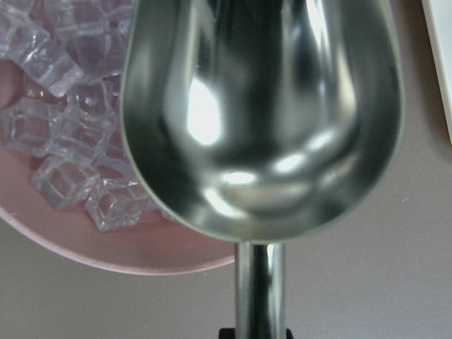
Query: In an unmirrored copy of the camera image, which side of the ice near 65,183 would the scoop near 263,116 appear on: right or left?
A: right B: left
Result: A: right
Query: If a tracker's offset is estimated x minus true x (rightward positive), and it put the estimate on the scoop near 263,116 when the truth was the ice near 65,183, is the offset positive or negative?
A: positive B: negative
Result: A: positive
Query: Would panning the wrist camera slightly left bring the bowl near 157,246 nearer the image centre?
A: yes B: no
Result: A: yes
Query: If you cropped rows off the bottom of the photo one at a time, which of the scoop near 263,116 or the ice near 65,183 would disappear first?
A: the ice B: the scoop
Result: A: the ice
